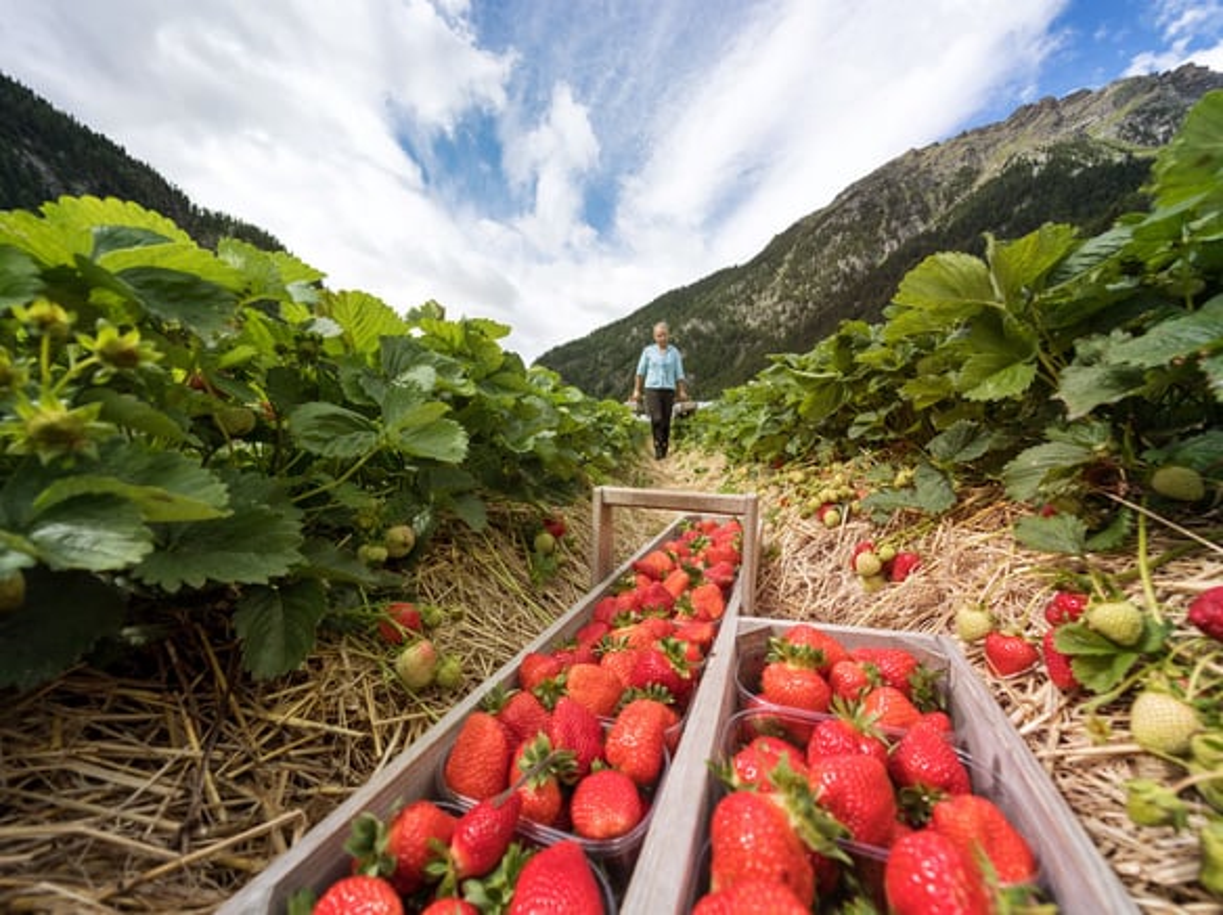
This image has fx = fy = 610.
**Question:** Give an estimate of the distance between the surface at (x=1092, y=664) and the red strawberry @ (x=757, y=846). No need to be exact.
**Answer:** 20 centimeters

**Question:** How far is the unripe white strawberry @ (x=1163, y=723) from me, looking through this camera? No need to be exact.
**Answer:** 24 centimeters

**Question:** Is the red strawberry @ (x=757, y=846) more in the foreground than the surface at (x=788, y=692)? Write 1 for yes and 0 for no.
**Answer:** 1

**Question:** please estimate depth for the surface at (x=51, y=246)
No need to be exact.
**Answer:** 26 centimeters

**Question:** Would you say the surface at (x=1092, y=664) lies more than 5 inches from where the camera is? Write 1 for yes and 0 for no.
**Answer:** 1

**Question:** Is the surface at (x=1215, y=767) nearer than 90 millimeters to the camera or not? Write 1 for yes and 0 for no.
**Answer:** 0

